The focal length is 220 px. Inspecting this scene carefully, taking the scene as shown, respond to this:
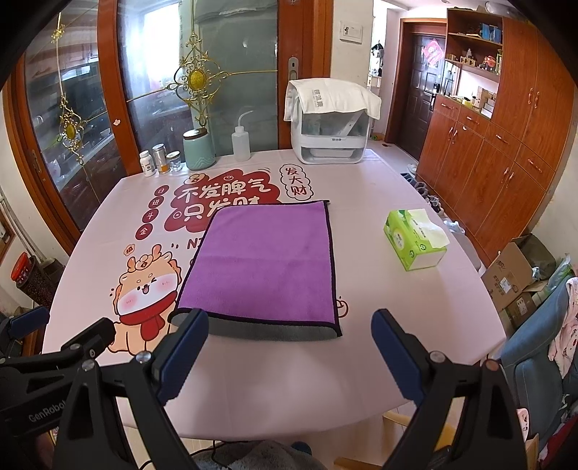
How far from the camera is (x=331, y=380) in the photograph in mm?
294

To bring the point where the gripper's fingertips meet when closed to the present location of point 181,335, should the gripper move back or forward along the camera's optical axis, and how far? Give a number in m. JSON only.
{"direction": "back", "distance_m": 0.040}

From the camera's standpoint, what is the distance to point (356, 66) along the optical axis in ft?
1.982

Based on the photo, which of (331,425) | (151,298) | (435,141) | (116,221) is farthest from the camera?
(435,141)

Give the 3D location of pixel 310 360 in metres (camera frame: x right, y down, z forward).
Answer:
(0.034, 0.177, 0.317)

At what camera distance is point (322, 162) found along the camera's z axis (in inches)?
29.23

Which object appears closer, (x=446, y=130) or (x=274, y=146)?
(x=274, y=146)

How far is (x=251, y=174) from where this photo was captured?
692 millimetres

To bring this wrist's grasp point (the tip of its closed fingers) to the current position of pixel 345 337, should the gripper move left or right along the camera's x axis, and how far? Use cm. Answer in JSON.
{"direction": "right", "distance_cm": 9.3}

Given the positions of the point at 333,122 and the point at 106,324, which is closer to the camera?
the point at 106,324

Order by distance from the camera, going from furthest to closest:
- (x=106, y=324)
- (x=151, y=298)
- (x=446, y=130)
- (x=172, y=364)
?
(x=446, y=130), (x=151, y=298), (x=106, y=324), (x=172, y=364)

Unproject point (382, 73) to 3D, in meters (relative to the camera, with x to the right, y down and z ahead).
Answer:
(1.340, -2.531, 2.246)

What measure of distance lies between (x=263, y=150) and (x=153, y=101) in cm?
52.1

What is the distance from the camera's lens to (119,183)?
71.6cm

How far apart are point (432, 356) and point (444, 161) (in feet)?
7.518

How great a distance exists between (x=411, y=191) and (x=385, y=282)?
1.358 ft

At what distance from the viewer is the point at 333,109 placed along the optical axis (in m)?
0.562

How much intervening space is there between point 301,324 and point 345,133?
62.4 centimetres

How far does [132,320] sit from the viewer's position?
0.343 m

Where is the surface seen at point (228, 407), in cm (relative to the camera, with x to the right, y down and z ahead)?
(-9.3, 24.0, 26.1)

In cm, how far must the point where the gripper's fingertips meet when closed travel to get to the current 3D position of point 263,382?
23.8

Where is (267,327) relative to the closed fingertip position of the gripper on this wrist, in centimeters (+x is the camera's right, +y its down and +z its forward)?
(-3.7, 9.0, 21.2)

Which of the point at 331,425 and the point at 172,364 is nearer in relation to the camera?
the point at 172,364

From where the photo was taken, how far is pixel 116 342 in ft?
1.005

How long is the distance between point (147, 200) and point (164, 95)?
41.9 cm

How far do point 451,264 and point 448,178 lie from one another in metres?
1.774

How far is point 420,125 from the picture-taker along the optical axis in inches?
90.15
